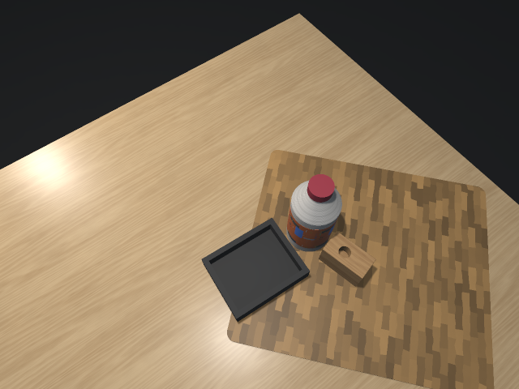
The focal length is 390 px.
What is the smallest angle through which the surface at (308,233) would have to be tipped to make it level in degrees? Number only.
90
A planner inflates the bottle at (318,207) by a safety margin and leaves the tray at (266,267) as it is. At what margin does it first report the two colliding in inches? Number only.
0.3
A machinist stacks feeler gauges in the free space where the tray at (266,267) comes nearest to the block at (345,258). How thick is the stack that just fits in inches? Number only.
1.0
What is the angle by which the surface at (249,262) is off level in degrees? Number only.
0
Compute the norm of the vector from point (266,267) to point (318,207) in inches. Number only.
5.2
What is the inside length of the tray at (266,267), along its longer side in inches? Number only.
3.9
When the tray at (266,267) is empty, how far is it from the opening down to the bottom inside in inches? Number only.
0.7
